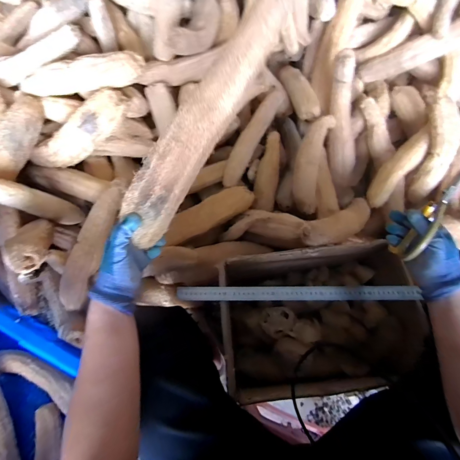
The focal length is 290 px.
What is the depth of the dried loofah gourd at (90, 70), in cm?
75.4
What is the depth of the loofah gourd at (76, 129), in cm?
79.1
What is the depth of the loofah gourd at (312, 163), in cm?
83.5
